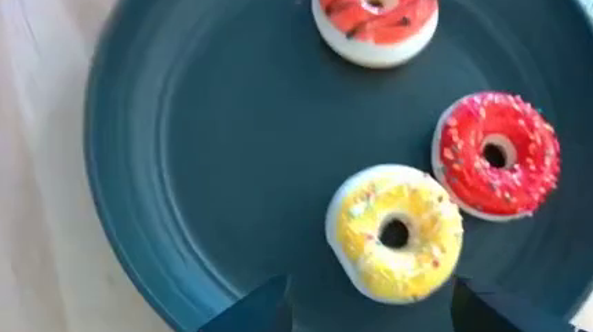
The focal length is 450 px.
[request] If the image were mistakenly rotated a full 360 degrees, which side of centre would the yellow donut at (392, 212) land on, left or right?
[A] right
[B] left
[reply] A
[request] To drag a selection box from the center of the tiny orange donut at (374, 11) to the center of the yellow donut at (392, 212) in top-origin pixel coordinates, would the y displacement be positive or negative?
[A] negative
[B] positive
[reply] B
